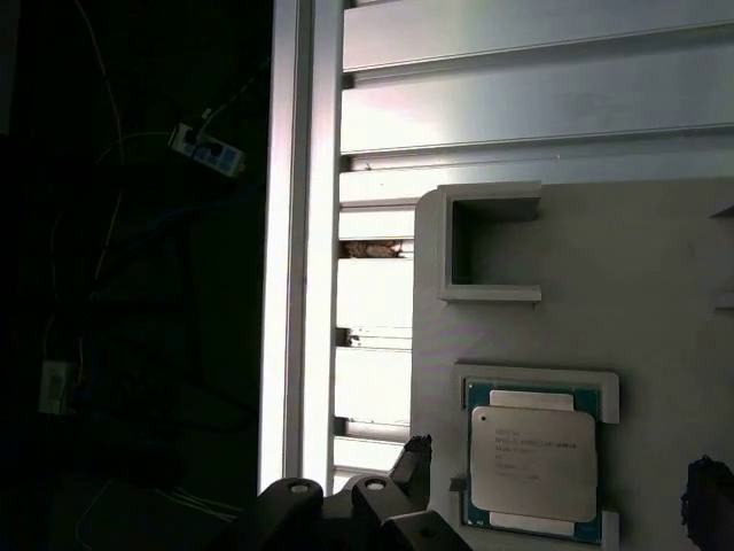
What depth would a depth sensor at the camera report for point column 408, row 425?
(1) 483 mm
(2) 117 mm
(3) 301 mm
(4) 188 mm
(4)
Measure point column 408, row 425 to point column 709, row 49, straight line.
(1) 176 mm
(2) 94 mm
(1)
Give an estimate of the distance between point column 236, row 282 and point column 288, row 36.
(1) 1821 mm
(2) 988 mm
(2)
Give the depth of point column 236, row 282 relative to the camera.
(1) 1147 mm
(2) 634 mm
(1)
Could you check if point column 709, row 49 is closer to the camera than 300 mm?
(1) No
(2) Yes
(2)
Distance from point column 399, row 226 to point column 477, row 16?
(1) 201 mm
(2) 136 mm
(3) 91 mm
(3)
